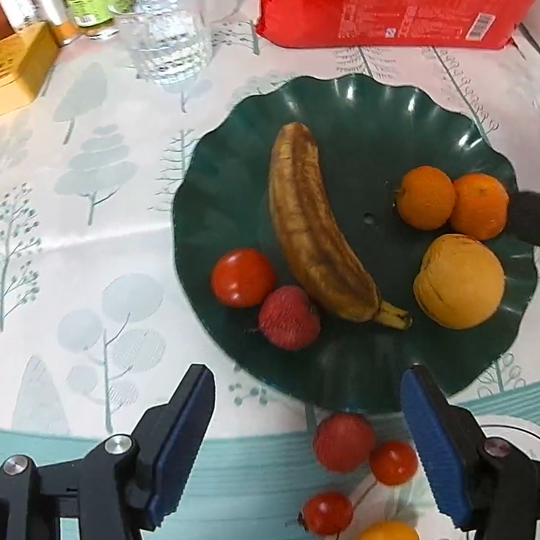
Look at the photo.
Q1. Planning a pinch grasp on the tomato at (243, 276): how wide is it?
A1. 1.4 inches.

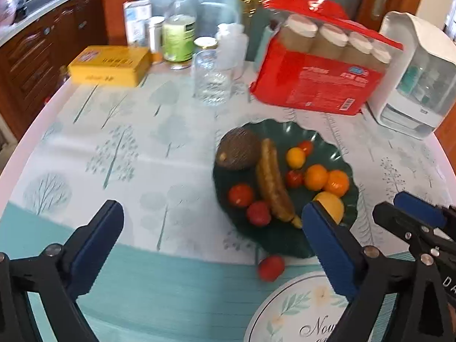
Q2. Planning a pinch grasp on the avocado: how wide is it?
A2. 2.4 inches.

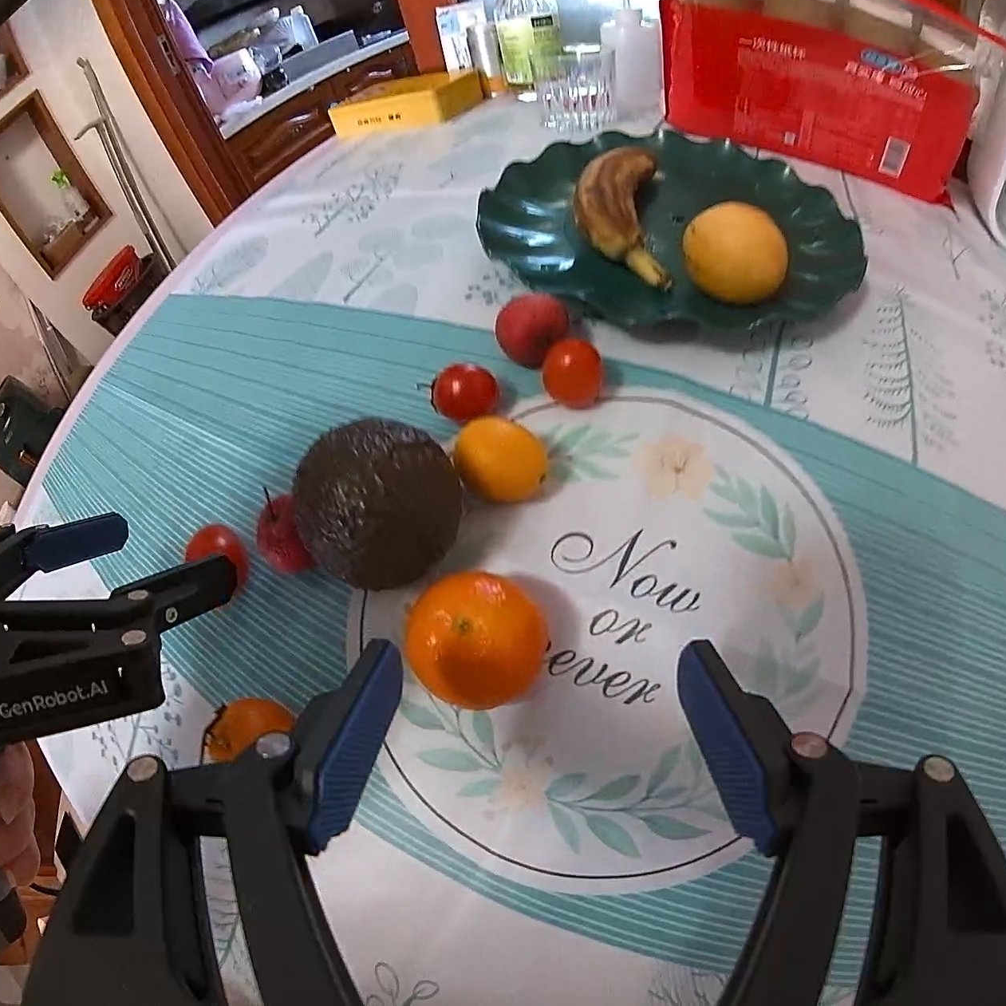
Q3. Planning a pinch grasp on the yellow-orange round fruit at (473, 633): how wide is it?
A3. 1.7 inches.

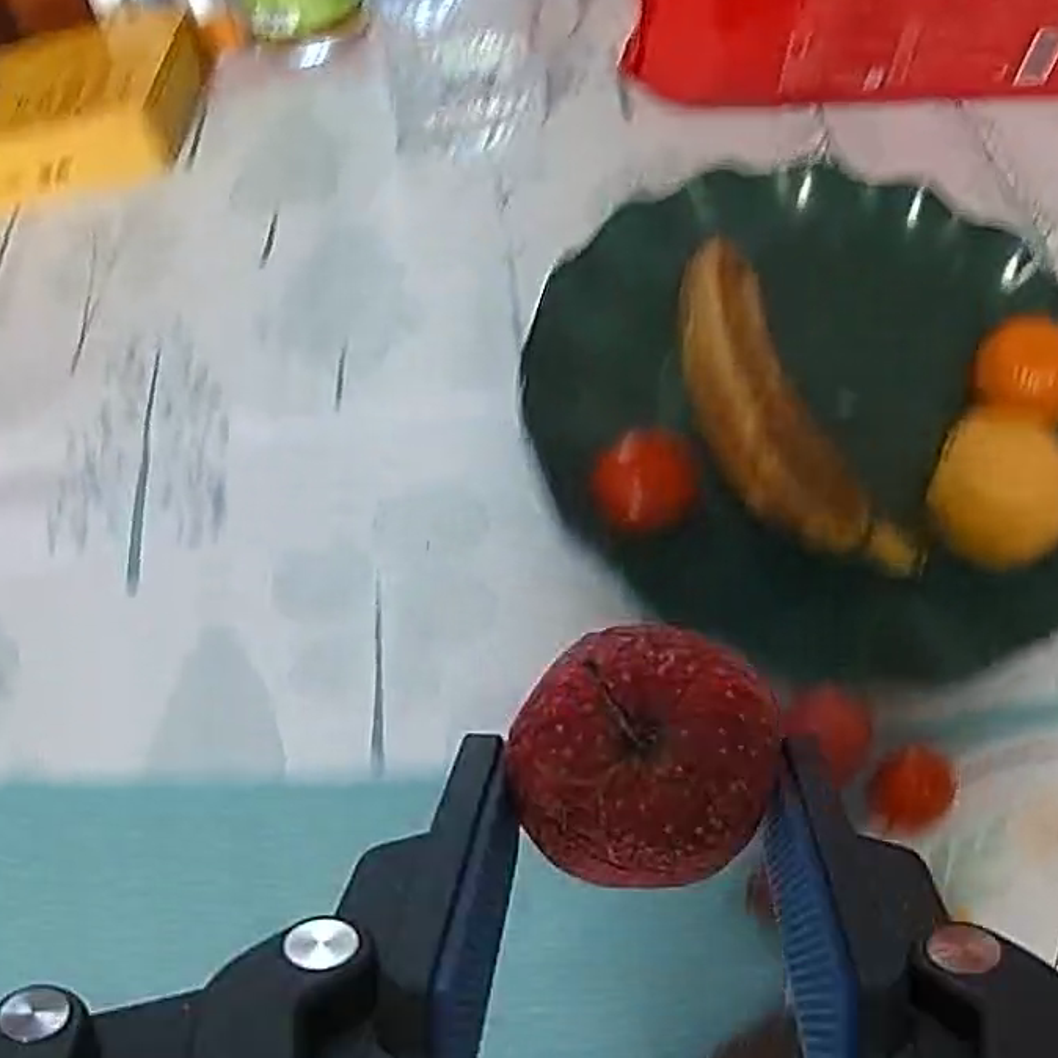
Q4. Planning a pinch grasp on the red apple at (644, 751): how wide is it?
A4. 1.2 inches.

